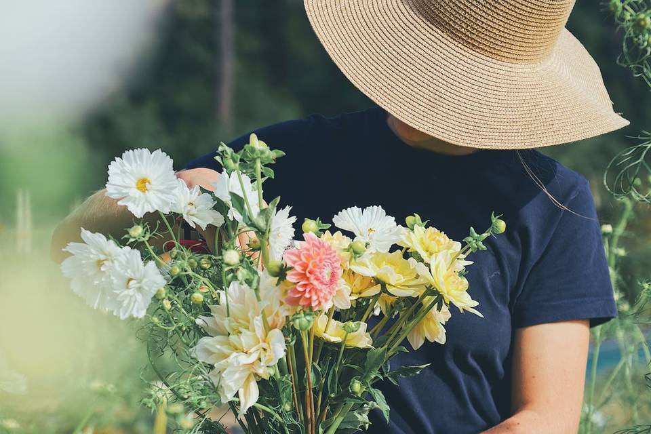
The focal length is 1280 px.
The length of the yellow dahlia flower seen at (390, 274) is about nine centimetres.
The width across the pink dahlia flower seen at (312, 272) works out to eight centimetres.
The pink dahlia flower seen at (312, 272) has a depth from the camera of one hundred thirty-eight centimetres.
The camera is separated from the yellow dahlia flower seen at (390, 274) by one hundred forty-five centimetres.
